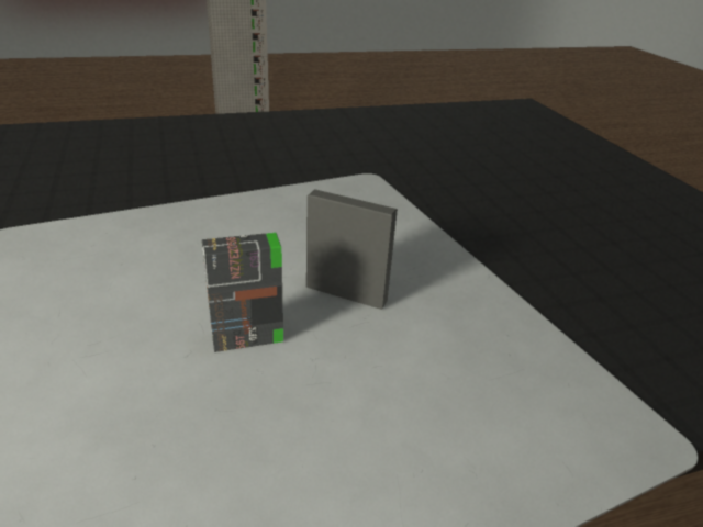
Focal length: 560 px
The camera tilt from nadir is 57 deg.
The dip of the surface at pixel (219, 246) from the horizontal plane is 0 deg.
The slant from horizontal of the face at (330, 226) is 90 deg.
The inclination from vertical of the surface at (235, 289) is 0 deg.
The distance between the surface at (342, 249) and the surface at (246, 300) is 8.8cm.
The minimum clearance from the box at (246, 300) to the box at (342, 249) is 5.2cm.
